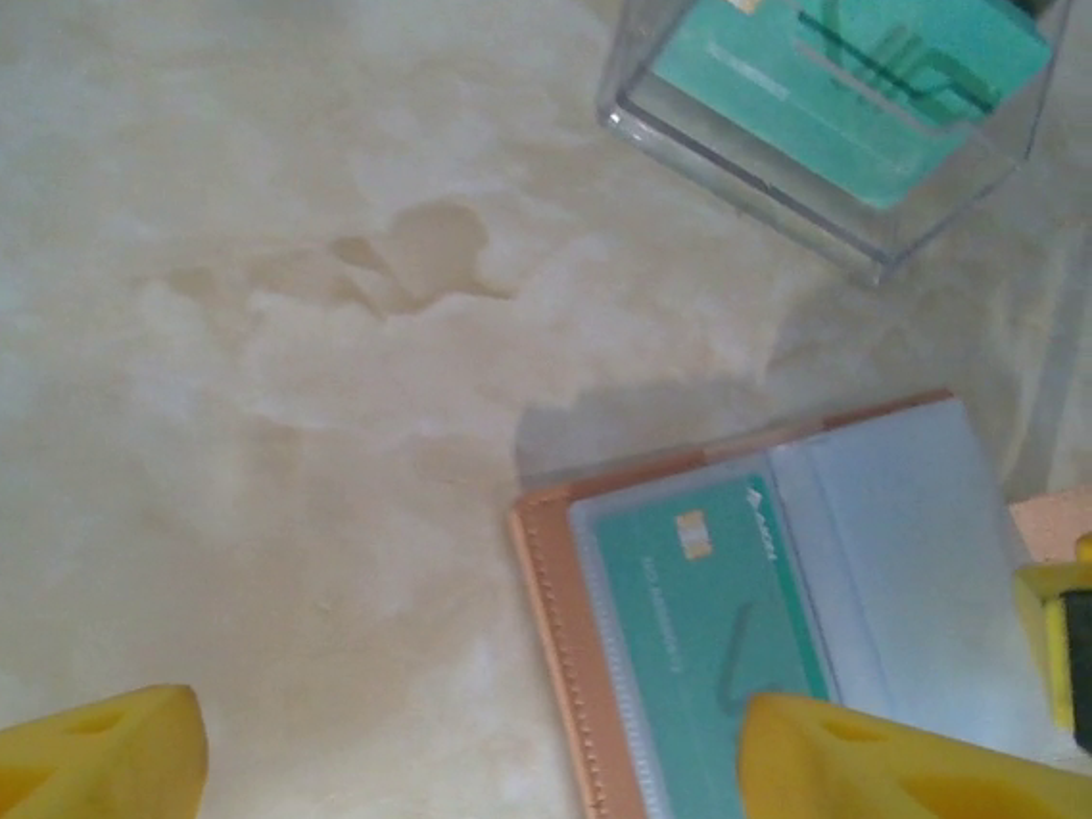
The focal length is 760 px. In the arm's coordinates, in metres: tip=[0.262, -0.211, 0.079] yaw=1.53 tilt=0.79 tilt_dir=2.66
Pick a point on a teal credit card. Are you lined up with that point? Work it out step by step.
Teal credit card: at (711, 649)
Spot straight below the gripper: (340, 693)
Offset right in the image ≈ 0.086 m
Offset up in the image ≈ 0.009 m
Image right, in the arm's axes = (cos(yaw), sin(yaw)) = (cos(1.53), sin(1.53)) = (0.041, 0.999)
Image up, in the arm's axes = (-sin(yaw), cos(yaw)) = (-0.999, 0.041)
Move = offset right · image right + offset up · image up = 0.086 · (0.041, 0.999) + 0.009 · (-0.999, 0.041) = (-0.005, 0.086) m
Target = tip + move = (0.262, -0.211) + (-0.005, 0.086) = (0.257, -0.125) m
Length of the move = √((-0.005)² + 0.086²) = 0.086 m
Lined up (within 0.02 m)? 0.086 ≥ 0.02, so no
